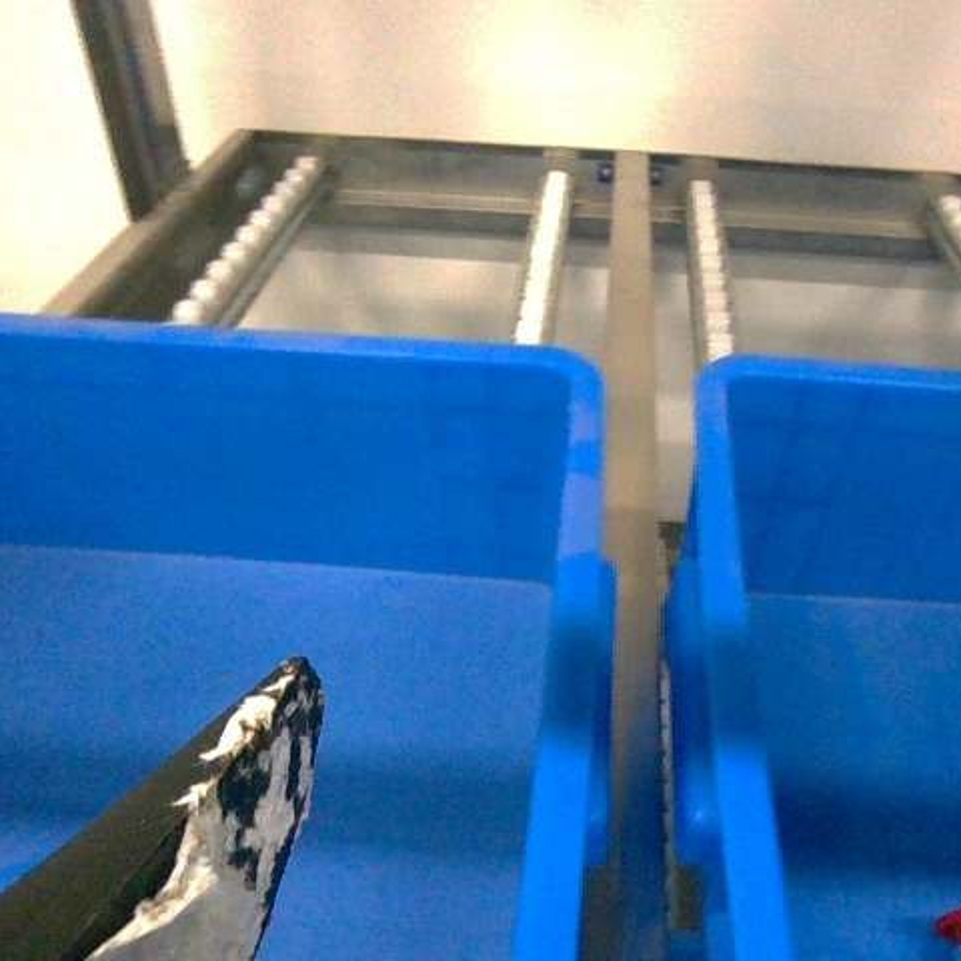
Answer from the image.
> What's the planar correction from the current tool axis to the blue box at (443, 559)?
Left: 91 millimetres / down: 190 millimetres.
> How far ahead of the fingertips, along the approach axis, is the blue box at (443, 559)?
305 millimetres.
